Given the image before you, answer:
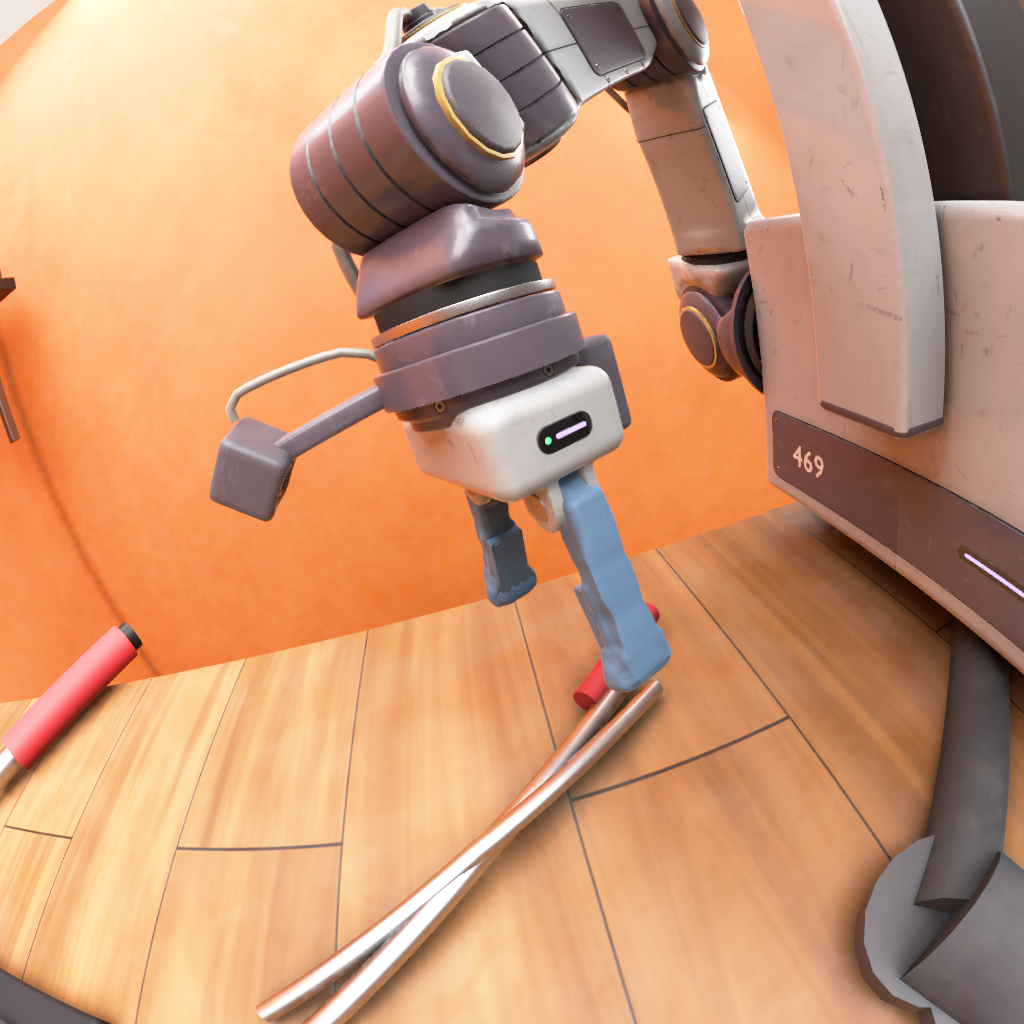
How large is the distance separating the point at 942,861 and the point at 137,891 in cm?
39.9

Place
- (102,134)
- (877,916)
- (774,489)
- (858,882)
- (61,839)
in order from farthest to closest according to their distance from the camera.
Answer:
(774,489)
(102,134)
(61,839)
(858,882)
(877,916)

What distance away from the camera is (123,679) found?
114.7 cm

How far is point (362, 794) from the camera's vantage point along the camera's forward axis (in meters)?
0.231

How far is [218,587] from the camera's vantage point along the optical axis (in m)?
1.233

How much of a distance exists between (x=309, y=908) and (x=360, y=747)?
0.108 meters

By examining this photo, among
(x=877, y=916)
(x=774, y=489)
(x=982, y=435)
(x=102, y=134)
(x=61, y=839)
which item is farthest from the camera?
(x=774, y=489)

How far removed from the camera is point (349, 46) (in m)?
0.731

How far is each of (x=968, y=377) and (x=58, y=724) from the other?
0.694 metres

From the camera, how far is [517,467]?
0.423 feet

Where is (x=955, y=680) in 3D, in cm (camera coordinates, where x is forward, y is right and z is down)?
(17.4, 23.6, 9.0)

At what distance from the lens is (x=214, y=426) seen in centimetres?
105.9

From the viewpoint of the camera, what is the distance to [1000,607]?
0.147 m

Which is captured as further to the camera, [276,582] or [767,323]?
[276,582]

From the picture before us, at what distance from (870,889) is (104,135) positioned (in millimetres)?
1719

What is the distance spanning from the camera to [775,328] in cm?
28.7

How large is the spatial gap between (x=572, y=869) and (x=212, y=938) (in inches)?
7.43

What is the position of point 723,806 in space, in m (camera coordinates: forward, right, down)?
(0.180, 0.096, 0.133)

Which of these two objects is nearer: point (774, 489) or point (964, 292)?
point (964, 292)

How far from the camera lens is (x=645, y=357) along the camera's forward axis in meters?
1.155

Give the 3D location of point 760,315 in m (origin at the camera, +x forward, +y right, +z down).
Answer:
(0.298, 0.176, -0.139)

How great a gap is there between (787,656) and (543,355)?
0.230 metres

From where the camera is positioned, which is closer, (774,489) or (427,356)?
(427,356)
